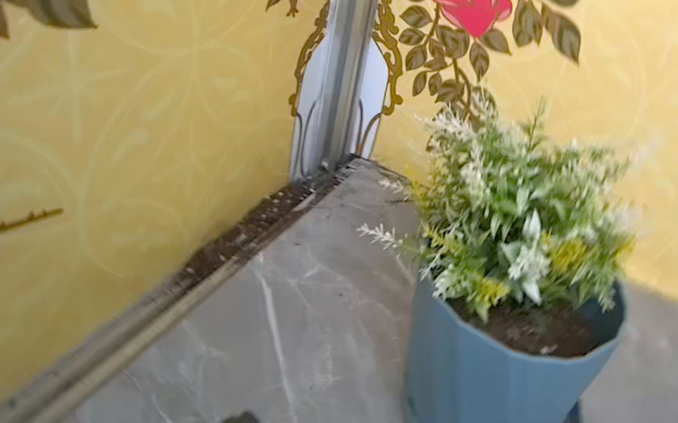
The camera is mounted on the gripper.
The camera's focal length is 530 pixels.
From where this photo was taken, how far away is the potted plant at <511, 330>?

About 29.0 centimetres from the camera.

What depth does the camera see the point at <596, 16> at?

Roughly 46.5 centimetres from the viewpoint.

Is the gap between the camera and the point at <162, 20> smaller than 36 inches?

yes

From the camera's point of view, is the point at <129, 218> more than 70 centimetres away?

no

